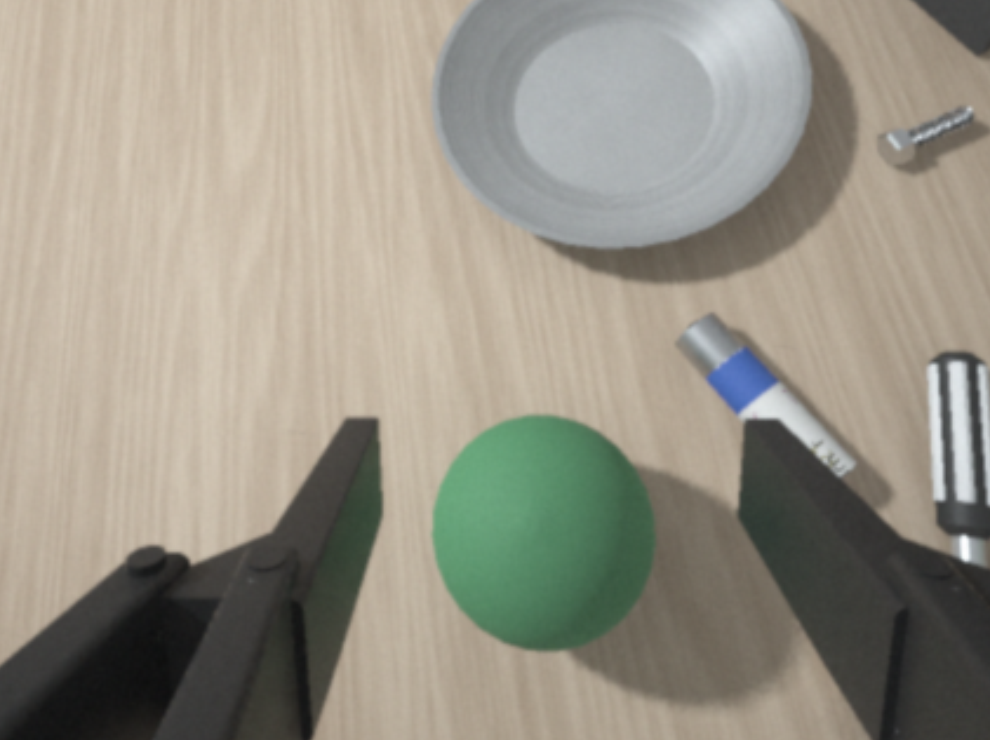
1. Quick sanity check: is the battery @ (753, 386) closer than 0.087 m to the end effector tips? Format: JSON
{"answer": false}
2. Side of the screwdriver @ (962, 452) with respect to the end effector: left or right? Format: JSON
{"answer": "right"}
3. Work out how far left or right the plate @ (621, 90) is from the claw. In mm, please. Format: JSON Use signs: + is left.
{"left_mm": -39}
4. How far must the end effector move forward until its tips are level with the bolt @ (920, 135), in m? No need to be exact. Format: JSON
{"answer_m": 0.15}
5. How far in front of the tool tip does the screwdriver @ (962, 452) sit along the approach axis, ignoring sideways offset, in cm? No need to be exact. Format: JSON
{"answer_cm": 8}
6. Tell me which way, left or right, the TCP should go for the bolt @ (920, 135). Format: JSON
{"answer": "right"}
